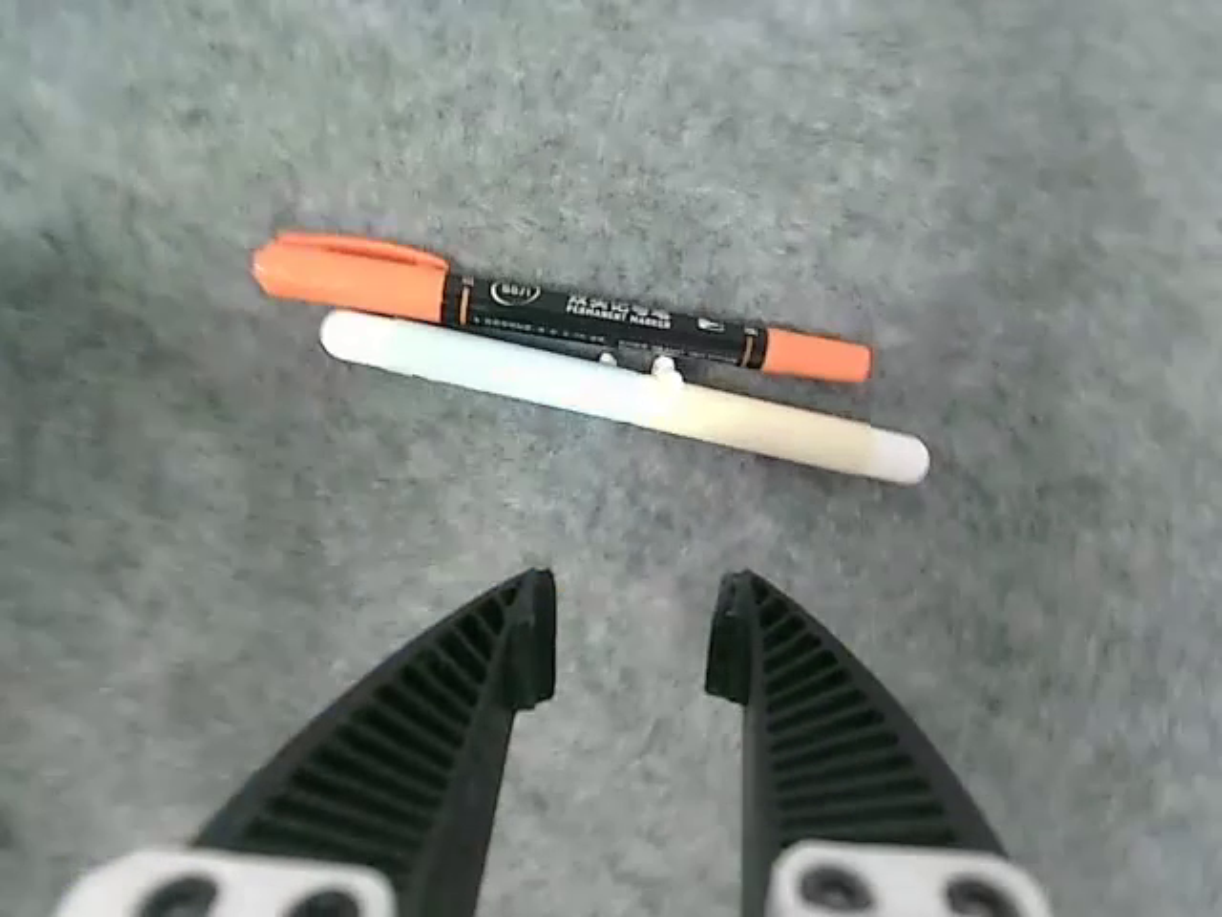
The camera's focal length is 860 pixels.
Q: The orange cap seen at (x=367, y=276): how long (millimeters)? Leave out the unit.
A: 42
